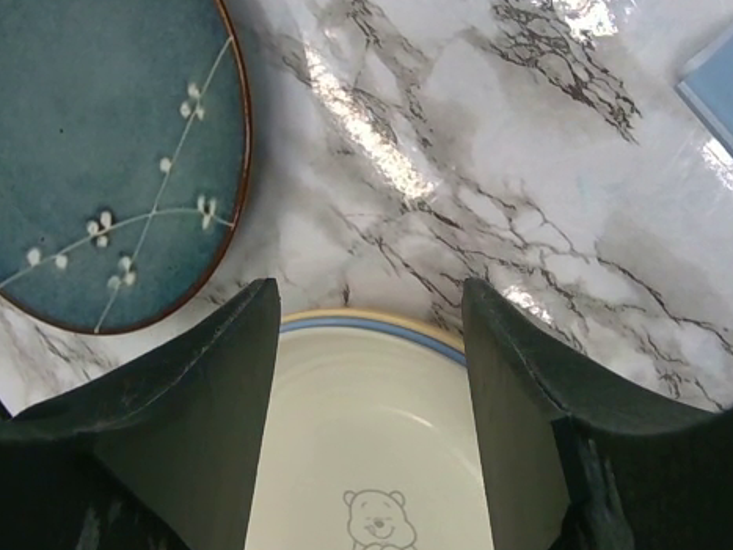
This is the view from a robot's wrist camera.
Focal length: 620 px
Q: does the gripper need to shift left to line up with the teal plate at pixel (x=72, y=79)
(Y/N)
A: Y
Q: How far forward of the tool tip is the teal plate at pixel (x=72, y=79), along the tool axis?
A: About 161 mm along the axis.
